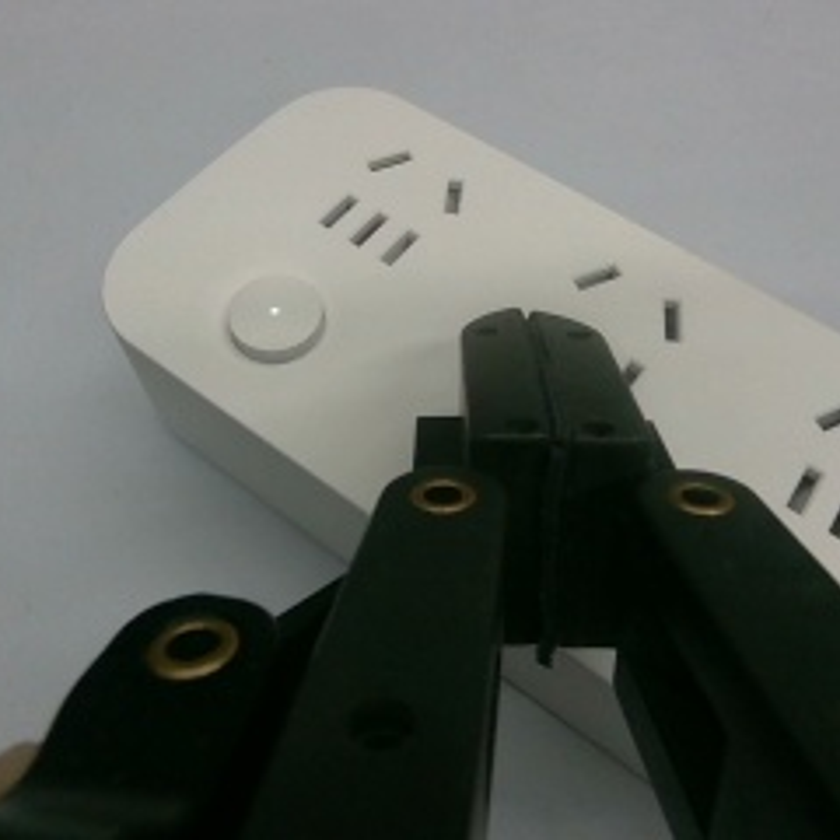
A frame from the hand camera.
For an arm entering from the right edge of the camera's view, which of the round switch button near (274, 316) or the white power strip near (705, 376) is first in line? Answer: the white power strip
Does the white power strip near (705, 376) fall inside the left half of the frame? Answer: no
